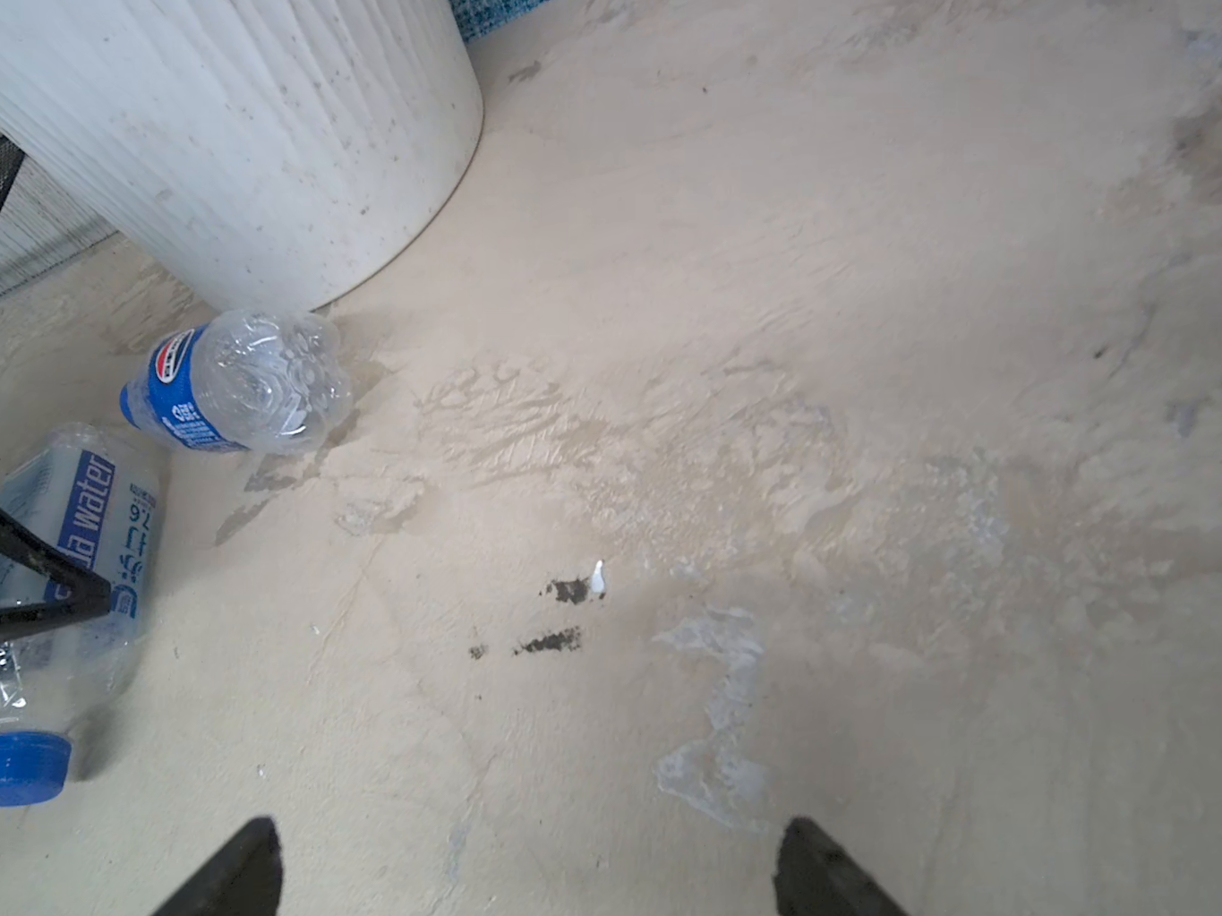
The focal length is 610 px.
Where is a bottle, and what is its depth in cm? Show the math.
Pixel: (238, 382)
Edge pixels: (233, 450), (240, 311)
Apparent span = sqrt((240 - 233)**2 + (450 - 311)**2) = 139 px
Physical span ~ 5.8 cm
Depth = focal length * physical span / apparent span = 610 * 5.8 / 139 = 25.5 cm
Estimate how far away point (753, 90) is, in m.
0.284
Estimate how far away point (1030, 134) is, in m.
0.216
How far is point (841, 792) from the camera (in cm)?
15.5
